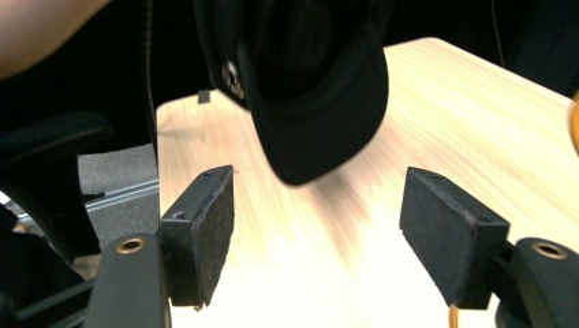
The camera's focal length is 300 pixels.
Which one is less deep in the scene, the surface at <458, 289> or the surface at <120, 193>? The surface at <458, 289>
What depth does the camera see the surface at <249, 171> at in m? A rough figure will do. 0.39 metres
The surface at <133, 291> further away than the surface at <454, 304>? Nope
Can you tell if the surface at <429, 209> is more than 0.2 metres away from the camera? Nope
